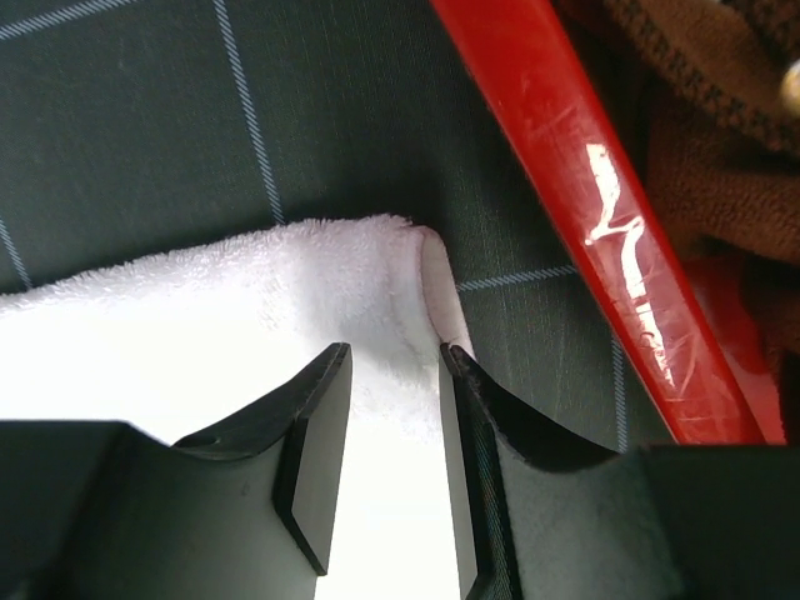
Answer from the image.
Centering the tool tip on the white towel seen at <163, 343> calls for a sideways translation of 3.2 in left.
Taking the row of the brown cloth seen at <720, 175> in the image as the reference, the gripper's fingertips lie below it.
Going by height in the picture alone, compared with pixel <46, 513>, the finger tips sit higher.
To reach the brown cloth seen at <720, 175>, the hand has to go right.
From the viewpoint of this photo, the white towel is 6.8 in away.
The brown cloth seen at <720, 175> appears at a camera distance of 3.6 in.
